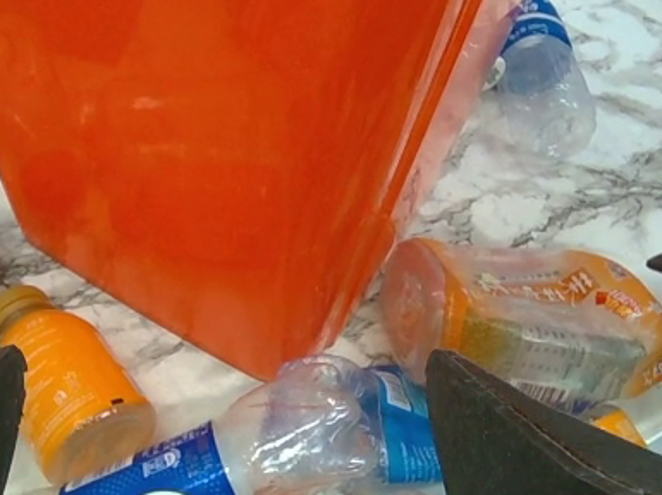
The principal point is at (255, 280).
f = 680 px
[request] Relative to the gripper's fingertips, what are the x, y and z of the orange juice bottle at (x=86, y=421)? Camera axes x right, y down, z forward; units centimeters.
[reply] (-7.3, 4.9, 17.1)
